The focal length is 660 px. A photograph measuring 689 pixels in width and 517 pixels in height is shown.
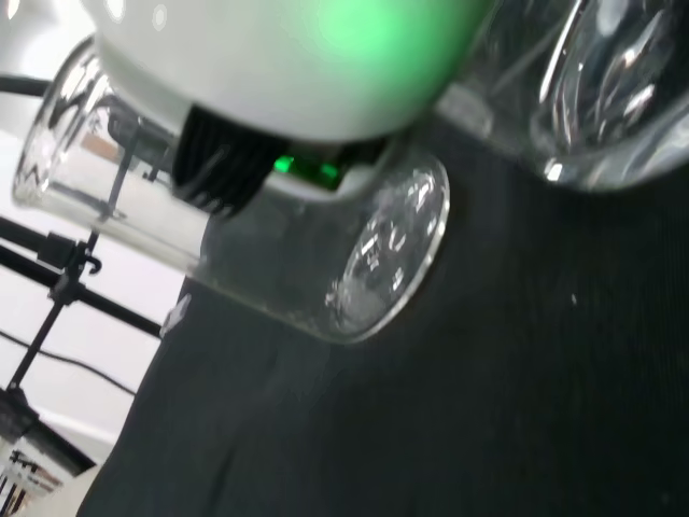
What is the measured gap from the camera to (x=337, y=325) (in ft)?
0.62

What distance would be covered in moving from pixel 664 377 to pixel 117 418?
2.10 meters

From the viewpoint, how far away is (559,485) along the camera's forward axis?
3.98 inches

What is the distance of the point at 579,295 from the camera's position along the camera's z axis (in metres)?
0.12

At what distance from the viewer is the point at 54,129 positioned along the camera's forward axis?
5.82 inches

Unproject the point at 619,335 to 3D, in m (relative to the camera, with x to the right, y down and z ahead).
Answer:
(0.043, 0.012, 0.104)

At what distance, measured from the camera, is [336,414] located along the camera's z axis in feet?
0.58

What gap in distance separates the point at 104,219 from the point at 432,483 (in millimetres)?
97

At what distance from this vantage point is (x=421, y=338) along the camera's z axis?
0.512 feet

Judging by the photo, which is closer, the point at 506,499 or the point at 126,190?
the point at 506,499

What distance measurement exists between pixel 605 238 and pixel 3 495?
405.6 cm

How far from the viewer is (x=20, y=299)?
1.62m

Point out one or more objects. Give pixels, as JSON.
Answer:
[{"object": "beaker", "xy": [366, 264]}]

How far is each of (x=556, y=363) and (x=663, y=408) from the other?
0.02m

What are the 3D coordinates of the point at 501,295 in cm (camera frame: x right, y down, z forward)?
(3.2, 0.7, 13.6)

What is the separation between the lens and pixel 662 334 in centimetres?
9.7

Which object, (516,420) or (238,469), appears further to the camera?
(238,469)

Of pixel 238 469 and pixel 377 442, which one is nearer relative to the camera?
pixel 377 442
